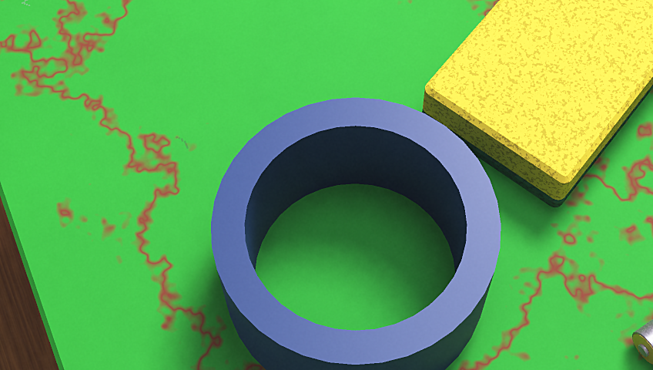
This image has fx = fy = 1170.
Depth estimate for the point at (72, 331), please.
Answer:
~43.6 cm
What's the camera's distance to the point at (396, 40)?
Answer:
~48.8 cm
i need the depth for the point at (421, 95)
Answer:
~47.7 cm
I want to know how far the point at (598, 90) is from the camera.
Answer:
~44.8 cm
